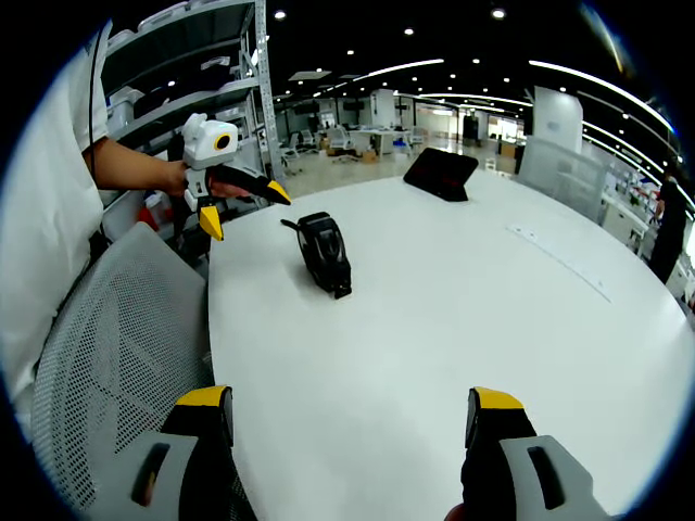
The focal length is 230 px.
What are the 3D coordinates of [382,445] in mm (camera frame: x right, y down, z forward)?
(26, 135, 146)

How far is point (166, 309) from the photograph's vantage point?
0.724 ft

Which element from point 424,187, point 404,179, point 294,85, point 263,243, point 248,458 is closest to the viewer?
point 248,458

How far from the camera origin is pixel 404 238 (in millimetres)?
385

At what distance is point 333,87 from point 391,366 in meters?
6.169

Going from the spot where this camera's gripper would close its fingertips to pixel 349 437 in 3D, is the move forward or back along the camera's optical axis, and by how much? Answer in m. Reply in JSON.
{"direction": "forward", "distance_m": 0.027}

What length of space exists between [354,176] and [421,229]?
118.92 inches

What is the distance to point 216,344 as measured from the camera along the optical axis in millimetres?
232

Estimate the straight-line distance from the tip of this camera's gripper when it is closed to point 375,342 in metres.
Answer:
0.105

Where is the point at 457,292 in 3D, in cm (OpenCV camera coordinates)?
(13.8, 2.2, 27.4)

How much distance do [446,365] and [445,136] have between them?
6.089 meters

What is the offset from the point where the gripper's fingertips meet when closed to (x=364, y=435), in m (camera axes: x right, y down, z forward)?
(0.007, 0.068, 0.028)

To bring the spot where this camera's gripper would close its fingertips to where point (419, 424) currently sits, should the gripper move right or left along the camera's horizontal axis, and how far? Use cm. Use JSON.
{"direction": "right", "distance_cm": 5.3}

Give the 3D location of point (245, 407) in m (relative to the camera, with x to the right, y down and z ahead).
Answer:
(-0.097, 0.123, 0.173)

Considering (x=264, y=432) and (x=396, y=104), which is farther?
(x=396, y=104)

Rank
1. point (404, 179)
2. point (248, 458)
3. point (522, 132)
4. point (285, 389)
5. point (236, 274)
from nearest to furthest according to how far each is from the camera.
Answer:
point (248, 458) < point (285, 389) < point (236, 274) < point (404, 179) < point (522, 132)

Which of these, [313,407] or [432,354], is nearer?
[313,407]

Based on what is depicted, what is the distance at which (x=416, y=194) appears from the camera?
56.0 centimetres

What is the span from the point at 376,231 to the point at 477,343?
0.865 ft

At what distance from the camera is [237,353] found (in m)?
0.223

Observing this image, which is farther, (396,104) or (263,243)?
(396,104)

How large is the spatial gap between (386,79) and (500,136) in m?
3.027

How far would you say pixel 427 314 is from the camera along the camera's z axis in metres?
0.251

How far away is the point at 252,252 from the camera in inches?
15.41

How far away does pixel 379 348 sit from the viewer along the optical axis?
0.222 meters

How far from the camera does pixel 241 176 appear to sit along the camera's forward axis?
287mm

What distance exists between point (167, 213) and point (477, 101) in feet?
20.523
